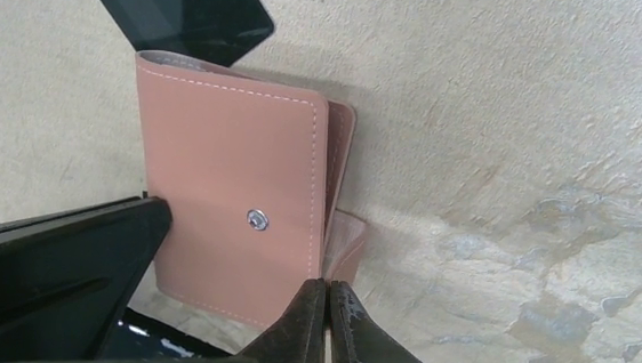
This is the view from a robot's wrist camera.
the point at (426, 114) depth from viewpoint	6.3 inches
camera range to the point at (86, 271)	6.5 inches
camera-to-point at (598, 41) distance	5.3 inches
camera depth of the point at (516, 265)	6.7 inches
